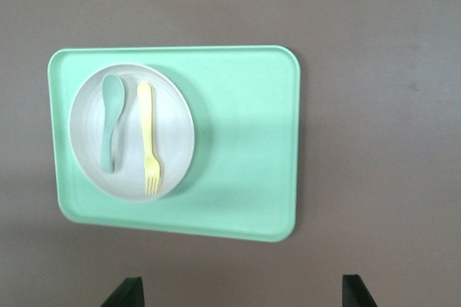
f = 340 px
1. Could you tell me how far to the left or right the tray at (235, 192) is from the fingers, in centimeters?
Roughly 3.0 centimeters left.
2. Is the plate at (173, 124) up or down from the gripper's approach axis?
You'd move up.
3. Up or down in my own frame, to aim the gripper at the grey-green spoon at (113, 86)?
Move the gripper up.
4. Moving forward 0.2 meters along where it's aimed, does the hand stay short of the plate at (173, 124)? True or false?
true
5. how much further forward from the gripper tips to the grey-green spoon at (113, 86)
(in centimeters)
Around 32.9 centimeters forward.
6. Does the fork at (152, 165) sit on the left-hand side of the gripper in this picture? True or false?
true
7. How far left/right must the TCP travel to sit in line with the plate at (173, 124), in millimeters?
Best guess: 118 millimeters left.
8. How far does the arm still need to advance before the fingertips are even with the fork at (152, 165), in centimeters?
33.7 centimeters in the pointing direction.
